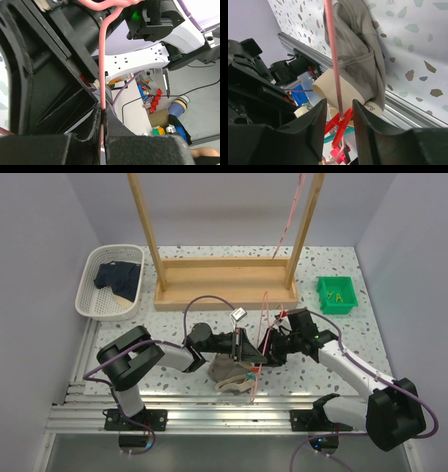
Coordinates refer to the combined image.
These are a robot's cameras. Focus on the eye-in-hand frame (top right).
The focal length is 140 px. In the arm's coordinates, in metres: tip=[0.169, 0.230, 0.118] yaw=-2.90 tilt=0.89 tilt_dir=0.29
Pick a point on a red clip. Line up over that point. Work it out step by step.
Red clip: pixel (343, 125)
Going straight down, the gripper lands at: (399, 58)
Offset right in the image ≈ 0.018 m (measured in the arm's xy plane; from this camera angle, the point appears left of the landing spot)
Offset up in the image ≈ -0.023 m
Image right, in the arm's axes = (cos(yaw), sin(yaw)) = (cos(-2.90), sin(-2.90)) = (-0.971, -0.239)
Image up, in the arm's axes = (-sin(yaw), cos(yaw)) = (0.239, -0.971)
Move = offset right * image right + offset up * image up = 0.018 * (-0.971, -0.239) + (-0.023) * (0.239, -0.971) = (-0.023, 0.018) m
Goal = tip + move = (0.169, 0.230) + (-0.023, 0.018) = (0.146, 0.248) m
Length of the move = sqrt((-0.023)^2 + 0.018^2) = 0.029 m
Lined up before the move (within 0.02 m)? 0.029 >= 0.02, so no
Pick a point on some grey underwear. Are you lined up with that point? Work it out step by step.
Grey underwear: pixel (363, 51)
Going straight down, the gripper lands at: (399, 58)
Offset right in the image ≈ -0.048 m
Offset up in the image ≈ -0.007 m (measured in the arm's xy plane; from this camera angle, the point appears above the landing spot)
Image right, in the arm's axes = (cos(yaw), sin(yaw)) = (cos(-2.90), sin(-2.90)) = (-0.971, -0.239)
Image up, in the arm's axes = (-sin(yaw), cos(yaw)) = (0.239, -0.971)
Move = offset right * image right + offset up * image up = -0.048 * (-0.971, -0.239) + (-0.007) * (0.239, -0.971) = (0.045, 0.018) m
Goal = tip + move = (0.169, 0.230) + (0.045, 0.018) = (0.214, 0.248) m
Length of the move = sqrt(0.045^2 + 0.018^2) = 0.048 m
Lined up (within 0.02 m)? 0.048 >= 0.02, so no
